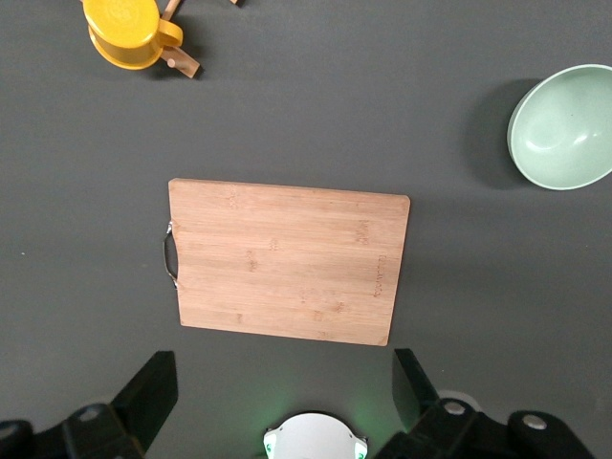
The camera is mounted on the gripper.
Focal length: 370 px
### With the gripper fingers opening to 50 cm, is the wooden board seen at <294, 262> too wide to fit between them? Answer yes or no.
No.

### What horizontal direction, left or right, takes the wooden board seen at <294, 262> to the green bowl seen at <559, 129> in this picture?
Right.

